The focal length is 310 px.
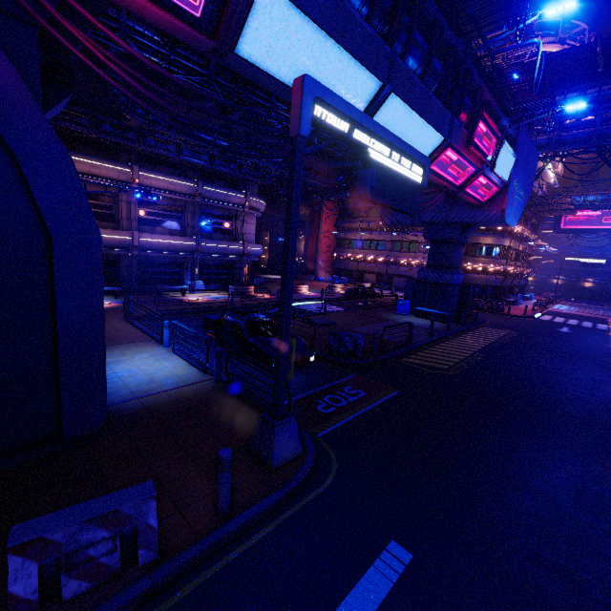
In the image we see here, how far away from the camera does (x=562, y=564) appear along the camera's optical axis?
4.75 m

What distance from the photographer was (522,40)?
27.0m

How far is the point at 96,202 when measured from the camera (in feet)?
71.1

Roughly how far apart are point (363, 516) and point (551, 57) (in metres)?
30.9

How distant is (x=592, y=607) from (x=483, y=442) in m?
3.83

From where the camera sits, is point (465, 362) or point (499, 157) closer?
point (465, 362)

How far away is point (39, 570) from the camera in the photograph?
345 centimetres

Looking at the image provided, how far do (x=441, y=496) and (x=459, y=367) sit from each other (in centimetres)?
884

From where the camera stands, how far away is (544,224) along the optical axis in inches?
1987

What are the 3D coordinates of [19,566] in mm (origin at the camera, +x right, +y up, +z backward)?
(-3124, -2853, -3338)

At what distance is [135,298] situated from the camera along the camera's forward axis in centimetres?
2191

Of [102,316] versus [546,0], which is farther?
[546,0]

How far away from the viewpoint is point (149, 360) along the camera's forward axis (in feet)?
35.7

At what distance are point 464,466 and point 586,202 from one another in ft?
190

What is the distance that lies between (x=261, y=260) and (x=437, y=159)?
146 ft

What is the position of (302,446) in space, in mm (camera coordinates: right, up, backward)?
(-74, -3131, -6793)

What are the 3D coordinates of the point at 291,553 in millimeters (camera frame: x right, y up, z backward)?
(-207, -3700, -4562)

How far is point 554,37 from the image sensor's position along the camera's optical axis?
26.4m

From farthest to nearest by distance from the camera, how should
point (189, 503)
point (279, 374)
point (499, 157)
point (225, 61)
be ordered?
point (499, 157) → point (225, 61) → point (279, 374) → point (189, 503)

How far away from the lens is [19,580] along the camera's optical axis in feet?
10.9

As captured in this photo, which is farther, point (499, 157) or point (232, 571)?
point (499, 157)

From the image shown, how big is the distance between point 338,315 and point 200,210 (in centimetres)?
1577

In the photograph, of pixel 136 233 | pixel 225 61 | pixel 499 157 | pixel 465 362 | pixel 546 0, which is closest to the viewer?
pixel 225 61
